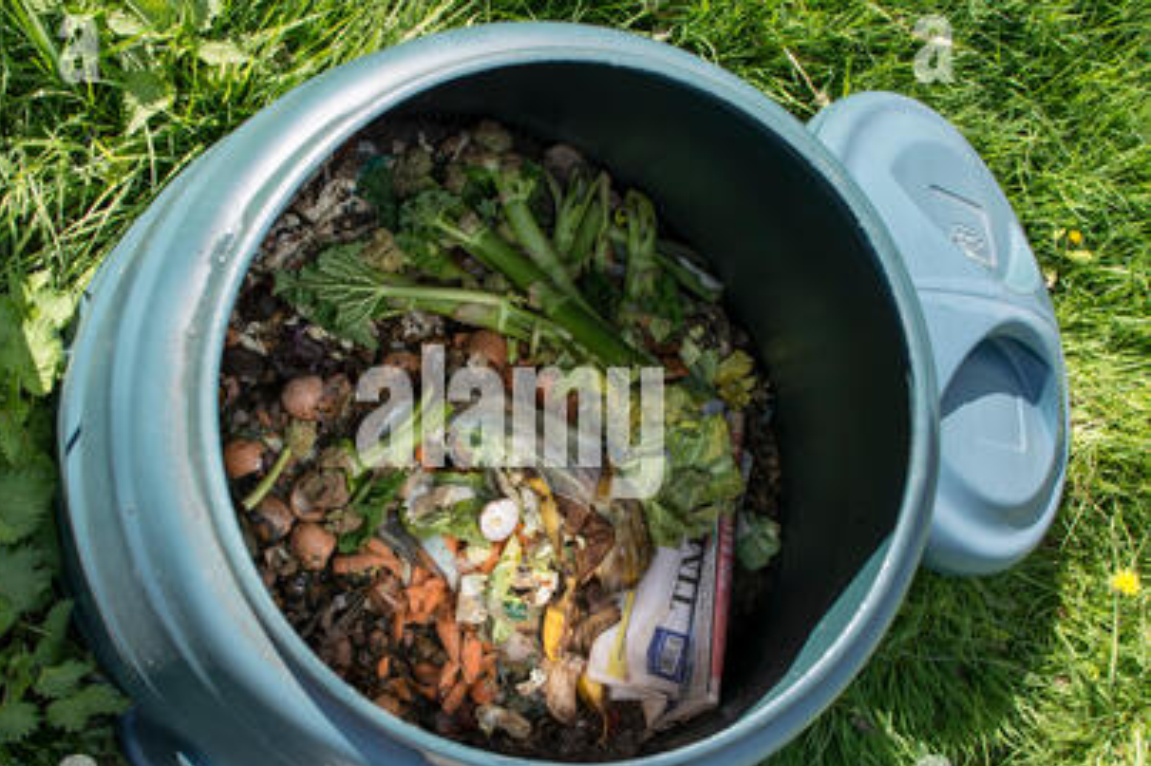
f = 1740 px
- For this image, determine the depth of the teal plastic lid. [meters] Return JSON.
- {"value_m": 1.55}
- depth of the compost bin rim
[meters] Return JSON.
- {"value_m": 1.20}
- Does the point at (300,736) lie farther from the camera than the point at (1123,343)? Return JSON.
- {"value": false}
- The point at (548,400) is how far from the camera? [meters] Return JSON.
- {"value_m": 1.51}
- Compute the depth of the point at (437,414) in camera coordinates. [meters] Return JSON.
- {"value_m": 1.47}
